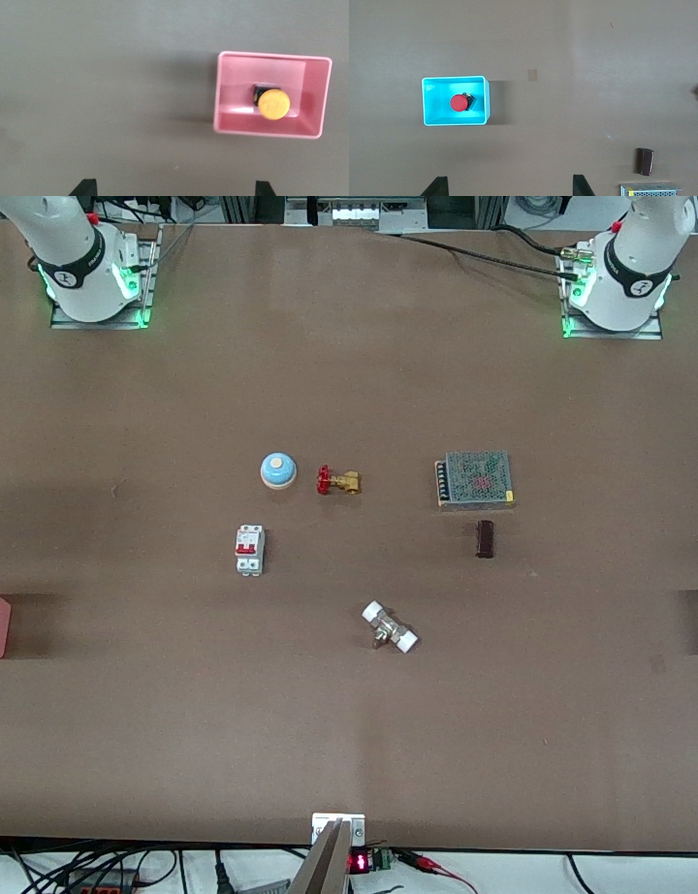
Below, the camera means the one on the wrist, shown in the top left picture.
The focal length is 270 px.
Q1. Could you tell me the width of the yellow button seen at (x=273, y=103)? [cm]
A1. 4.0

